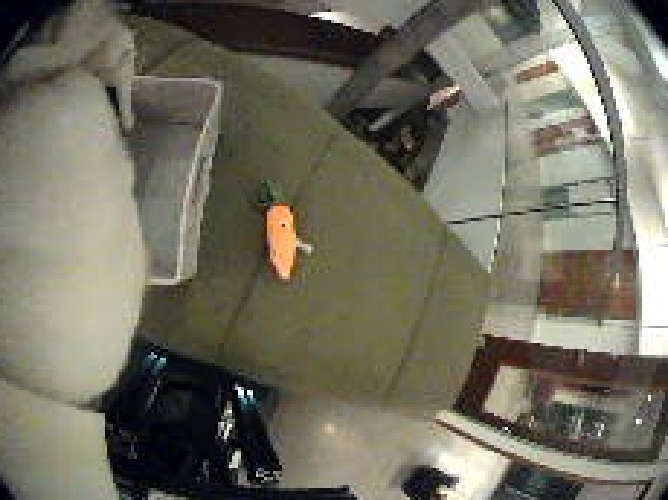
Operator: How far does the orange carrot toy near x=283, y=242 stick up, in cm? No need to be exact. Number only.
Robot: 6
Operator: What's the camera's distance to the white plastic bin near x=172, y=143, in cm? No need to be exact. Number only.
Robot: 36
